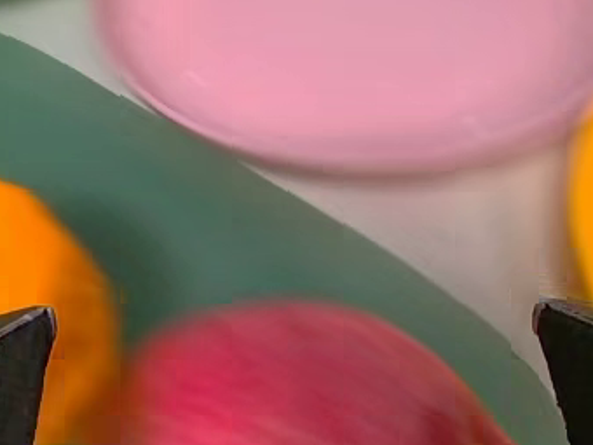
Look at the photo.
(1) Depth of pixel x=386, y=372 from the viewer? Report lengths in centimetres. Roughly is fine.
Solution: It's 11 centimetres away.
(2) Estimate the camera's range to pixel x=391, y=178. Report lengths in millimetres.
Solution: 224 millimetres or so.
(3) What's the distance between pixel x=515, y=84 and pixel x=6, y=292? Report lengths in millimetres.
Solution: It's about 177 millimetres.
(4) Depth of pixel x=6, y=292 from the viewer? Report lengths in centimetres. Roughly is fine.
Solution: Somewhere near 13 centimetres.
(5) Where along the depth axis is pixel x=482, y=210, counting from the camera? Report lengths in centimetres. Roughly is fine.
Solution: Approximately 22 centimetres.
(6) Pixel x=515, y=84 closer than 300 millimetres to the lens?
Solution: Yes.
